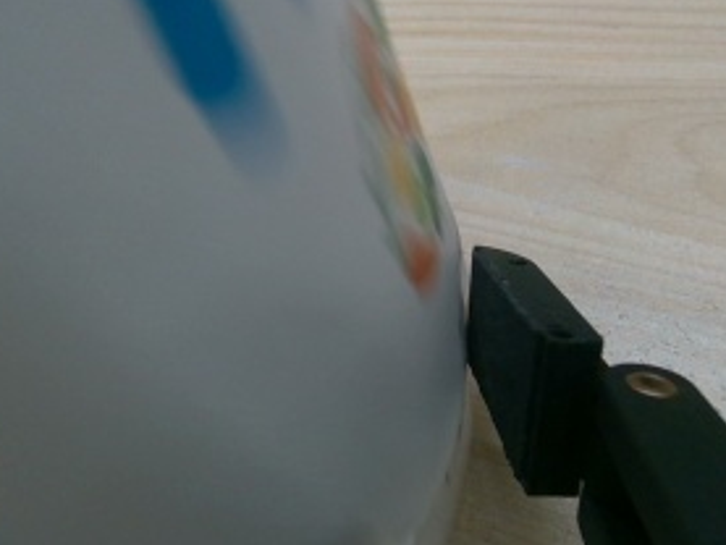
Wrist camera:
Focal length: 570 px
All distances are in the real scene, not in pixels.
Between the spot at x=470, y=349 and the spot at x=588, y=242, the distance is 2 inches.
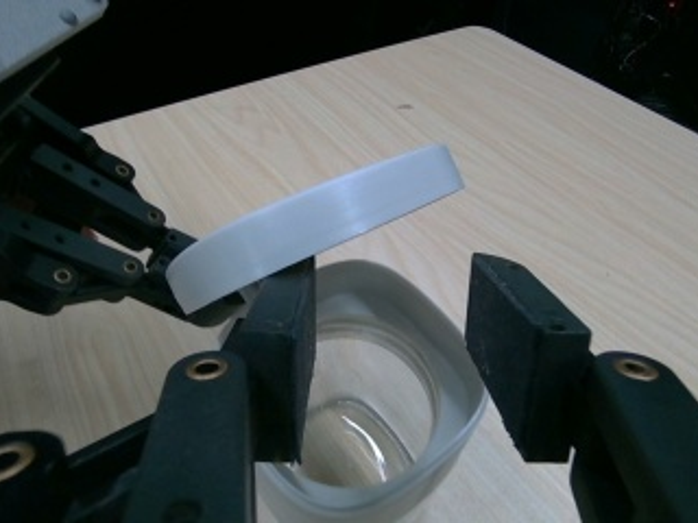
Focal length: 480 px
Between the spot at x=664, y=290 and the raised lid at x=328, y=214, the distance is 12 inches.
